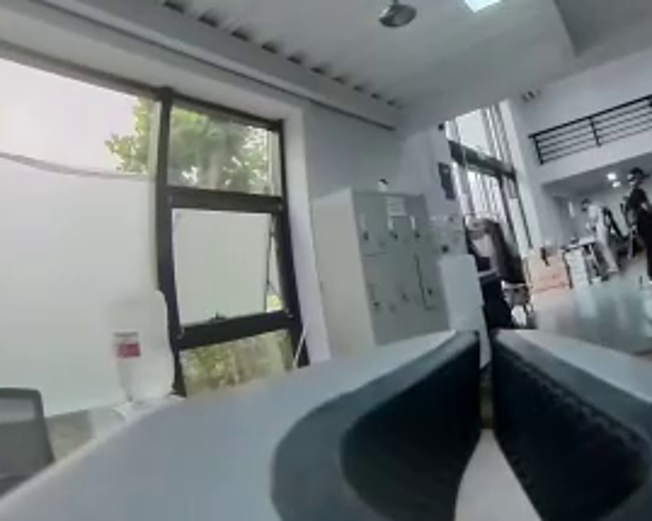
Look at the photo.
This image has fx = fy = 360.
- Estimate how far from the lens the spot at (546,144) is.
- 4.21 metres, roughly.
- Estimate how far from the lens the spot at (546,115) is.
- 4.05 metres, roughly.
- Estimate how far from the lens the spot at (362,340) is.
- 2.46 metres, roughly.
- Estimate how far from the lens the spot at (522,20) is.
- 2.02 metres, roughly.
- Estimate how far from the lens the spot at (146,42) is.
- 2.00 metres, roughly.
